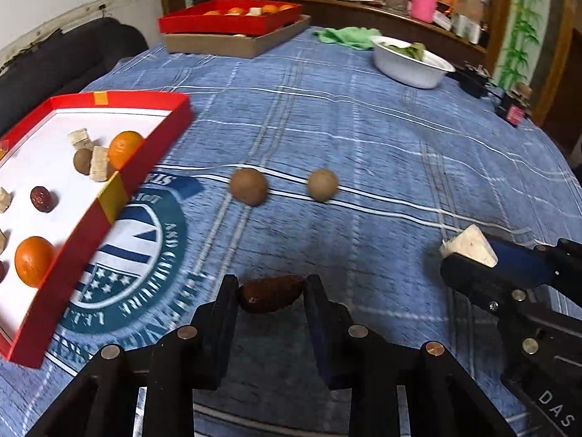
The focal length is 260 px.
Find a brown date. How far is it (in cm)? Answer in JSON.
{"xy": [271, 292], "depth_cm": 11.0}
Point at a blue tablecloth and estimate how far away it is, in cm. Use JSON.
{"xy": [369, 130], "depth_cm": 22.7}
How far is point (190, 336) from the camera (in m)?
0.075
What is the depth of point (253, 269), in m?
0.141
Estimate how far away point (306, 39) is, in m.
0.448
